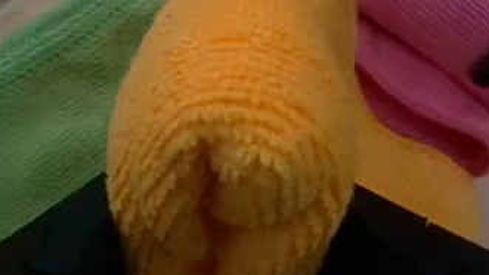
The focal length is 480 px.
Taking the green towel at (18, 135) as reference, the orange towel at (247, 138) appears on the right side in the photo.
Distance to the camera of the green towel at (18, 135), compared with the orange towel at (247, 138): farther.
